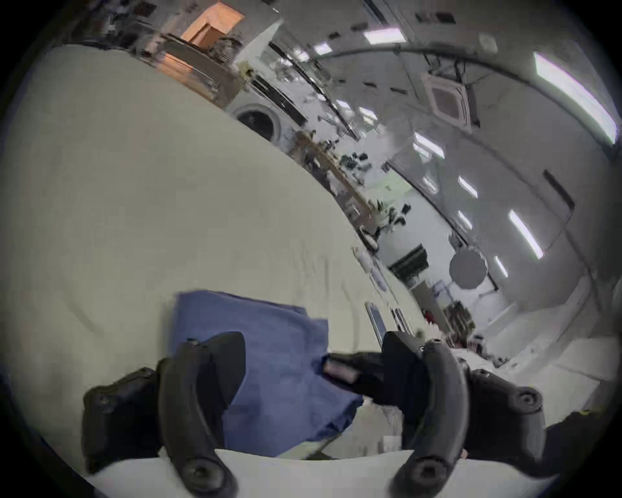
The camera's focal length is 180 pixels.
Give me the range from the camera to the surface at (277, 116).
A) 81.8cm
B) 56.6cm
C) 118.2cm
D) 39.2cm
C
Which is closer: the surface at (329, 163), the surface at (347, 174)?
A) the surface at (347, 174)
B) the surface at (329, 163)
B
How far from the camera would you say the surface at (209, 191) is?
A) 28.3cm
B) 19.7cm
A
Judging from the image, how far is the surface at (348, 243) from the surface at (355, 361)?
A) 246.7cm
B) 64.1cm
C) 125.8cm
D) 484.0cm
B
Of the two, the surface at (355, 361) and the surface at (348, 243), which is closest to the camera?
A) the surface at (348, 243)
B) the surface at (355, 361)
B
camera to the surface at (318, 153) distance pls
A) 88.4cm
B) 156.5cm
B
